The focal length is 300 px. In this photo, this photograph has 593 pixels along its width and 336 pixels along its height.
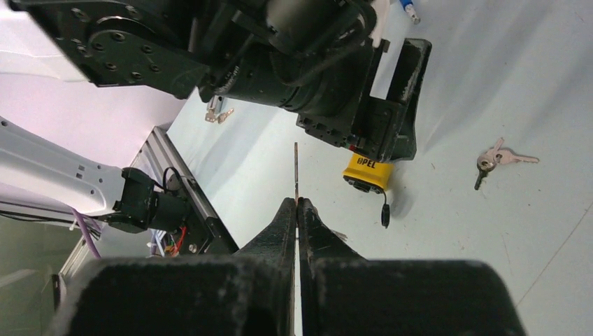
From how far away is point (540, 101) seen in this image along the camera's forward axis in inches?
10.58

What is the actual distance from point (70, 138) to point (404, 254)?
72.1 centimetres

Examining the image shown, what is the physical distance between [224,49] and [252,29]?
0.95 inches

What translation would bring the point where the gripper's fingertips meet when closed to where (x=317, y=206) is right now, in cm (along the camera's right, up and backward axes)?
(2.3, -2.9, -23.1)

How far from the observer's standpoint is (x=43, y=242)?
6.308 feet

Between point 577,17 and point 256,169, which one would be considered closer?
point 577,17

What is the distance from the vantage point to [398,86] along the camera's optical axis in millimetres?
242

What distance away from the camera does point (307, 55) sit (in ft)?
0.556

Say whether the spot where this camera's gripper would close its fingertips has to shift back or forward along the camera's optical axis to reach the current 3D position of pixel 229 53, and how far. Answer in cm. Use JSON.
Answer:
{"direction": "forward", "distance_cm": 2.4}

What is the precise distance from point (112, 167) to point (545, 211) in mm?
499

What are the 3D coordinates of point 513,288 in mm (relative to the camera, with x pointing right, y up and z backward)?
(173, -96, -239)

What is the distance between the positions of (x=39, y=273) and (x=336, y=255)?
287.1 centimetres

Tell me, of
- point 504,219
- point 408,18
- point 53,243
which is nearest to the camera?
point 504,219

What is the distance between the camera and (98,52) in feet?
0.489

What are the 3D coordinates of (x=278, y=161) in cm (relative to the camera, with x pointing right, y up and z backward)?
(-3.0, 1.2, -44.7)

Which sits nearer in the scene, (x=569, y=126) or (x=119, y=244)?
(x=569, y=126)

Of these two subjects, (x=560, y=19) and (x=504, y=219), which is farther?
(x=560, y=19)

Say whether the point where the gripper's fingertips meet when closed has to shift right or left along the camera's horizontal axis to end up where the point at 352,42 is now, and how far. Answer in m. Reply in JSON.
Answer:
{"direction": "right", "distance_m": 0.029}

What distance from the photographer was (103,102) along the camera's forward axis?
65.4cm

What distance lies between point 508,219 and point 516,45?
0.571ft

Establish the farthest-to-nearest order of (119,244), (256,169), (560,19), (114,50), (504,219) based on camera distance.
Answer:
(119,244) → (256,169) → (560,19) → (504,219) → (114,50)

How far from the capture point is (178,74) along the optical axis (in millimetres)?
166

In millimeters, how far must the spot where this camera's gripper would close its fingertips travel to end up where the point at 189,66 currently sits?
94

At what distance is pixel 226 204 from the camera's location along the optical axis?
19.22 inches

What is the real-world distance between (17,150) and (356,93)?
13.77 inches

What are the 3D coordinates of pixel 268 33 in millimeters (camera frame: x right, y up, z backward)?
(-16, 72, -158)

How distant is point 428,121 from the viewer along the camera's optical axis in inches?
12.86
